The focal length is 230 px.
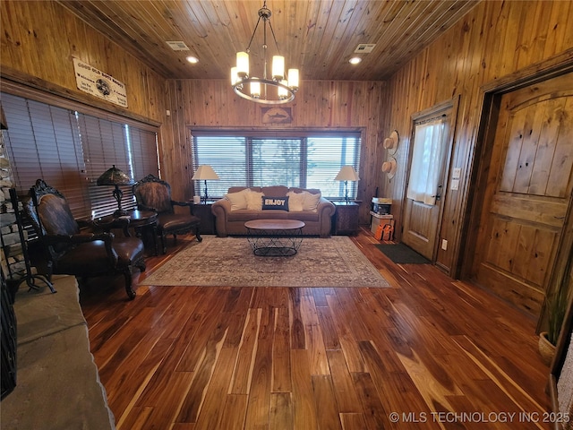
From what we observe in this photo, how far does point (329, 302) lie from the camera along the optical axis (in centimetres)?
221

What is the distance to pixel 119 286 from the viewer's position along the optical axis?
2494mm

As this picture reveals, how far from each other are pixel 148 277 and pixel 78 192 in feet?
4.31

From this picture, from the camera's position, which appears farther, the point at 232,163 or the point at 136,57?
the point at 232,163

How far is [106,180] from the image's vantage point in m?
2.76

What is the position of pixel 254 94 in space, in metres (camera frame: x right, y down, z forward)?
(-0.36, -1.37, 2.62)

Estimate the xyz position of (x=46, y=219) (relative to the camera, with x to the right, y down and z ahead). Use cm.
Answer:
(-209, 4, 201)

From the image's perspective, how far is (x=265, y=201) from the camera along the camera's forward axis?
14.7 feet

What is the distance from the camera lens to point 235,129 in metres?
4.68

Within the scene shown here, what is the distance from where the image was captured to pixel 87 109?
9.16 ft

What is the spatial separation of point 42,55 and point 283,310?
335 cm

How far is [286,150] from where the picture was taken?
16.0ft

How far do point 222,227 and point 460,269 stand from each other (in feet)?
11.7

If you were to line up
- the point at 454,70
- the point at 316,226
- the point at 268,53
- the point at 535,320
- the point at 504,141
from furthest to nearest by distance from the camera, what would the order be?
1. the point at 316,226
2. the point at 268,53
3. the point at 454,70
4. the point at 504,141
5. the point at 535,320

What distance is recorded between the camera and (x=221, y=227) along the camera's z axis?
13.9 ft

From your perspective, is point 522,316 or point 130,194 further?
point 130,194

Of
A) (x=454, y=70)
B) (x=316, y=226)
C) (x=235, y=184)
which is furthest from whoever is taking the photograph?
(x=235, y=184)

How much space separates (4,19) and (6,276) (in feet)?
6.92

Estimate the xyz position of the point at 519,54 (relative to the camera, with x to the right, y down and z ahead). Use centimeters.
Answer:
(201, -138, 199)

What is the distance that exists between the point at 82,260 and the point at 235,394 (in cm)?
185

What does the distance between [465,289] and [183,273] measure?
3.15 metres

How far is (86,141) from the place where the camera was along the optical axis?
2.82 m
